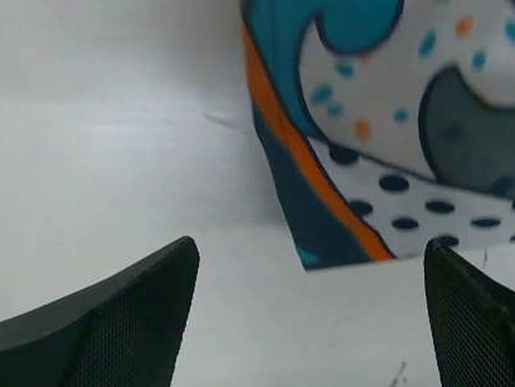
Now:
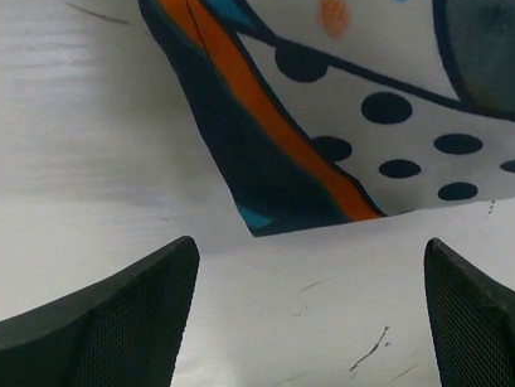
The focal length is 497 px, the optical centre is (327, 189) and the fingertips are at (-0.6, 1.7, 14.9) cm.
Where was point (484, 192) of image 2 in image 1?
[463, 242]
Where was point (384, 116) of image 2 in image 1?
[392, 188]
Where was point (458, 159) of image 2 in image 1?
[442, 217]
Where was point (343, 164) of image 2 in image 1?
[367, 219]
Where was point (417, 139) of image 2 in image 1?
[414, 203]
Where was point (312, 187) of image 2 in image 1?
[347, 235]
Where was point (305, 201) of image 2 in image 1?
[341, 244]
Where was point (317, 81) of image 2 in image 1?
[353, 166]
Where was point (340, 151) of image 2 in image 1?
[366, 210]
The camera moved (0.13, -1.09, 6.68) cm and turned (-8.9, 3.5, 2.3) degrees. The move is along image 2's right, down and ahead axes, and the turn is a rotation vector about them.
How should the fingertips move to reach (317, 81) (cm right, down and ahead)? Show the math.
Match in image 1: (353, 166)
Lens distortion: small
Corrected for the turn = (353, 166) rotated by (8.9, -3.5, -2.3) degrees = (320, 87)
Disparity in y = 87 − 81 = 6 px, too small to triangulate
Estimated depth ≈ 13.2 cm
Right of the camera = (x − centre x) × depth / focal length = (317 − 327) × 13.2 / 497 = -0.3 cm
Down from the camera = (y − centre y) × depth / focal length = (81 − 189) × 13.2 / 497 = -2.9 cm
Offset = (right, down, depth) − fingertips = (-0.3, -2.9, 13.2) − (-0.6, 1.7, 14.9) = (0.3, -4.6, -1.7) cm
Between the fingers? no
